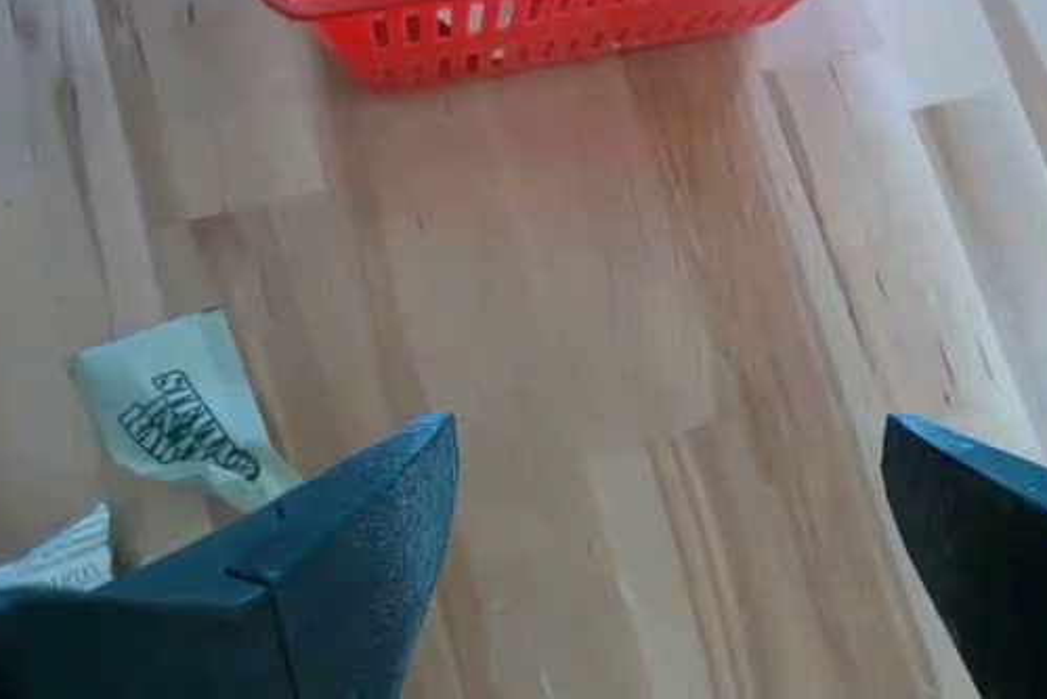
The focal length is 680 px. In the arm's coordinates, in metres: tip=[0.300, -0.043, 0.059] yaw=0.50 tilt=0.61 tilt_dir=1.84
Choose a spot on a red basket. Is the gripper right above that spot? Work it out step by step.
Red basket: at (420, 34)
Going straight down, the gripper lands at: (609, 457)
Offset right in the image ≈ -0.048 m
Offset up in the image ≈ 0.089 m
Image right, in the arm's axes = (cos(yaw), sin(yaw)) = (cos(0.50), sin(0.50)) = (0.878, 0.479)
Image up, in the arm's axes = (-sin(yaw), cos(yaw)) = (-0.479, 0.878)
Move = offset right · image right + offset up · image up = -0.048 · (0.878, 0.479) + 0.089 · (-0.479, 0.878) = (-0.085, 0.055) m
Target = tip + move = (0.300, -0.043) + (-0.085, 0.055) = (0.215, 0.012) m
Distance to move = √((-0.085)² + 0.055²) = 0.101 m
Lined up (within 0.02 m)? 0.101 ≥ 0.02, so no
